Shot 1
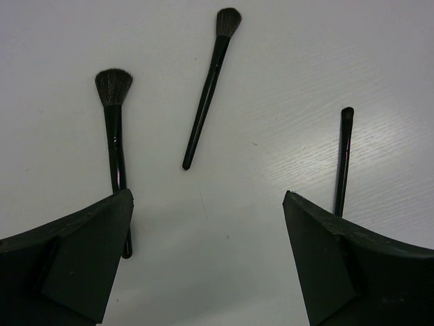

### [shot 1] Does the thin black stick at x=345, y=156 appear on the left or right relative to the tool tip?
Right

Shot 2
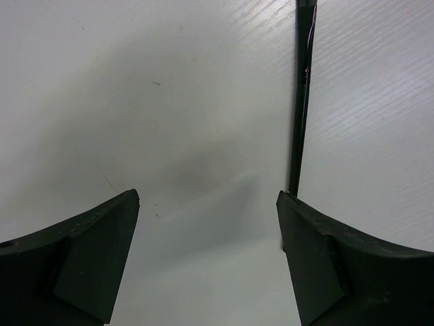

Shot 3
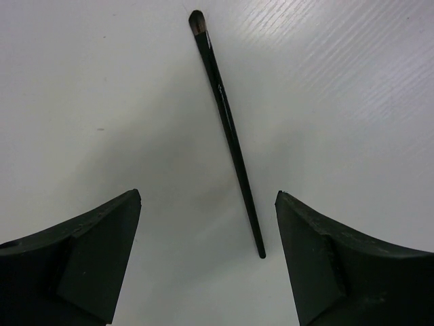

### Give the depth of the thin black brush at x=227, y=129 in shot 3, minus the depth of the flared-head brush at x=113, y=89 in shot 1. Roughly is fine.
-10 centimeters

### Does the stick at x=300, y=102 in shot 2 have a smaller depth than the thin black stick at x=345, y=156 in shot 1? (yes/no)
Yes

